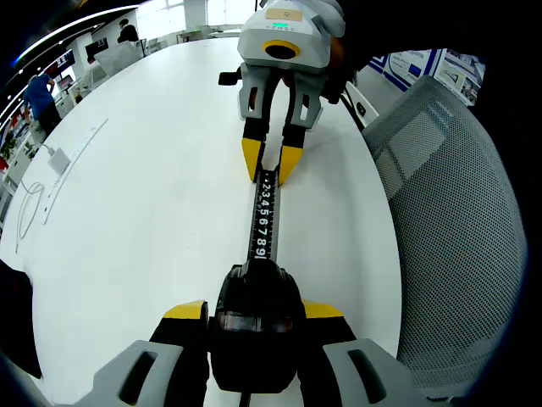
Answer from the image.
Prompt: Hey, which is nearer the camera, the spot at pixel 198,197 or the spot at pixel 146,85? Reply in plain English.
Response: It looks like the spot at pixel 198,197 is nearer.

Prompt: So how far is the spot at pixel 396,223 from the spot at pixel 244,171? In cm, please. A rough figure will do. Reply in plain English.
Response: Just about 23 cm.

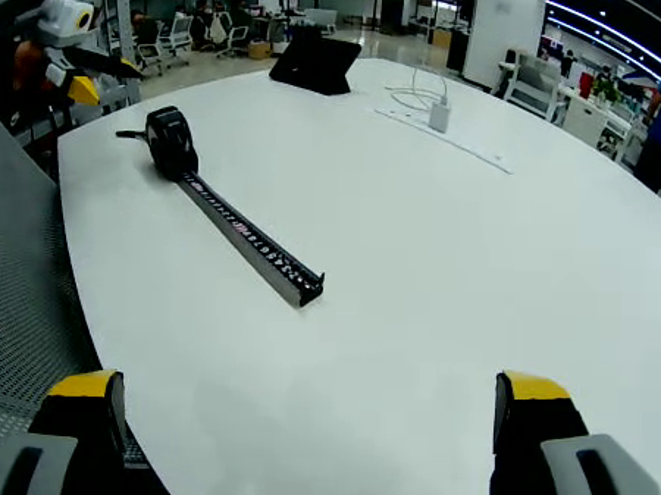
Prompt: Hey, which is nearer the camera, the spot at pixel 215,300 or the spot at pixel 240,407? Reply in plain English.
Response: It looks like the spot at pixel 240,407 is nearer.

Prompt: So how far is the spot at pixel 215,300 from the spot at pixel 370,479? In cm, please. A rough figure will do. Reply in plain English.
Response: Just about 18 cm.

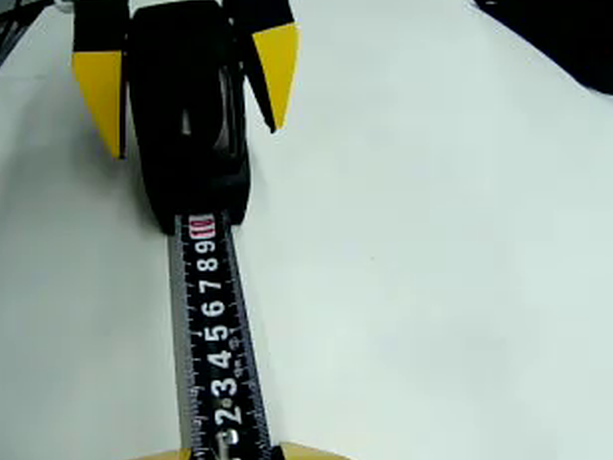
Prompt: Hey, which is nearer the camera, the spot at pixel 38,62 or the spot at pixel 16,455? Reply in plain English.
Response: It looks like the spot at pixel 16,455 is nearer.

Prompt: So how far is the spot at pixel 24,190 from the spot at pixel 14,427? In cm, please. A rough figure will do. Reply in plain English.
Response: Just about 13 cm.

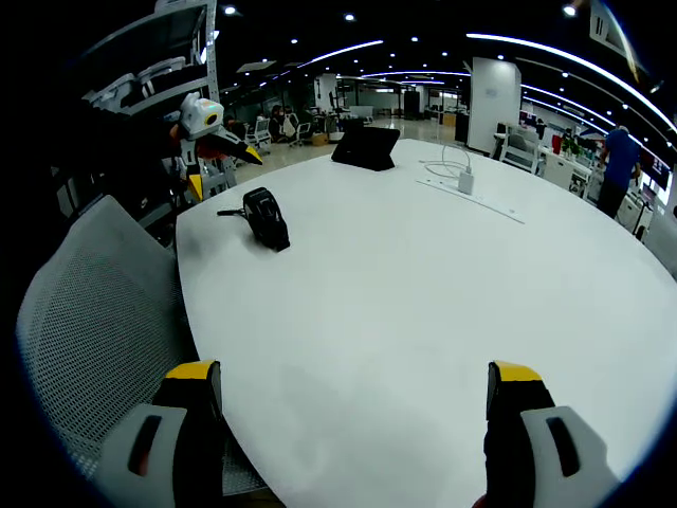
Prompt: Hey, which is nearer the camera, the spot at pixel 282,147 or the spot at pixel 268,168? Reply in plain English.
Response: It looks like the spot at pixel 268,168 is nearer.

Prompt: So how far is the spot at pixel 212,297 from the spot at pixel 406,347? In cm, please. A rough figure will do. Reply in plain English.
Response: Just about 26 cm.

